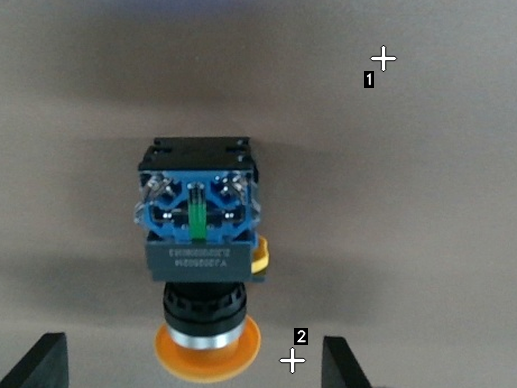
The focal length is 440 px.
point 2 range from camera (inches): 7.6
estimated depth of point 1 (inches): 5.4
